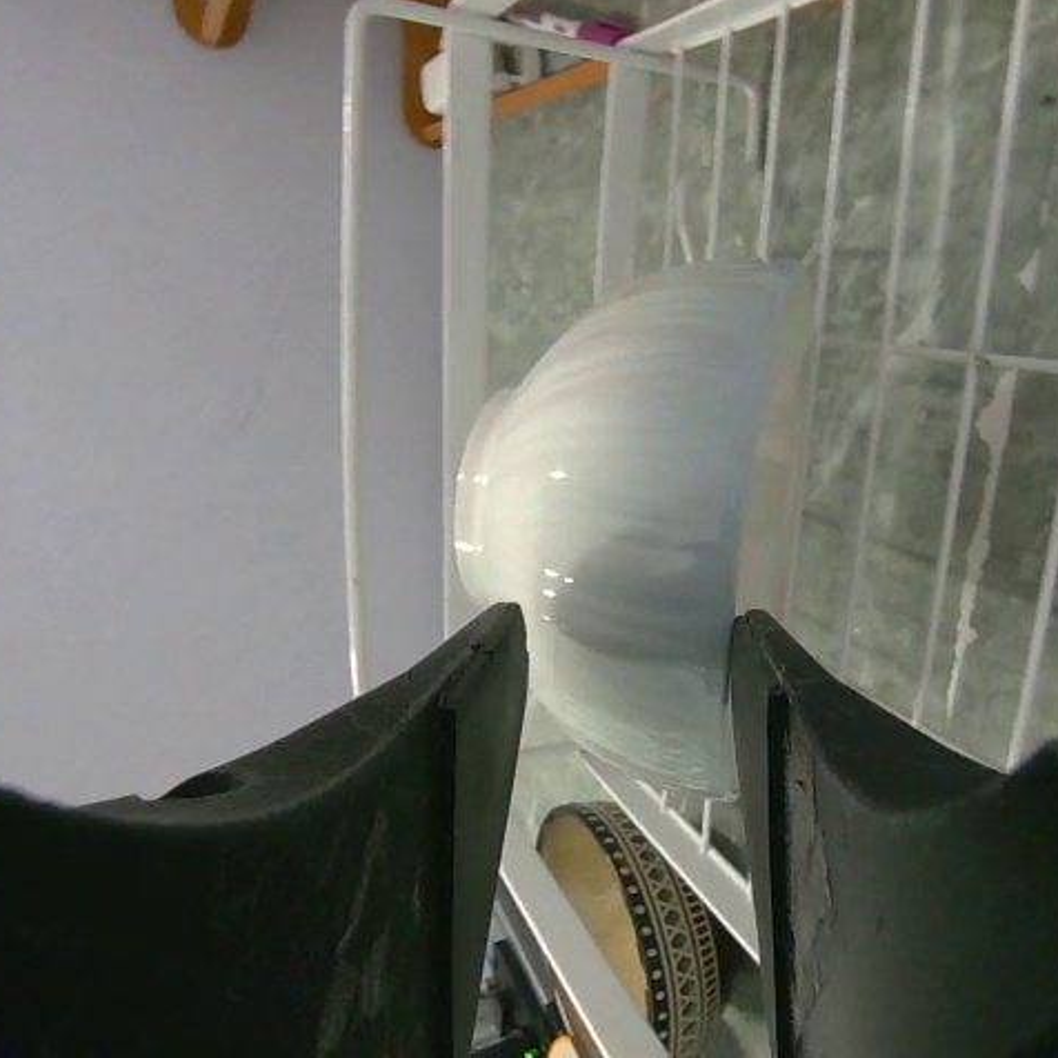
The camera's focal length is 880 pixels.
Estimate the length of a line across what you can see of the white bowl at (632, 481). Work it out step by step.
Actual size ~ 9.3 cm
Edges: (587, 747), (663, 275)
Apparent size = sqrt((663 - 587)**2 + (747 - 275)**2) = 478 px
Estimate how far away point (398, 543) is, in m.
0.71
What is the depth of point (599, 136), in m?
0.42
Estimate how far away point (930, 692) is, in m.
0.26
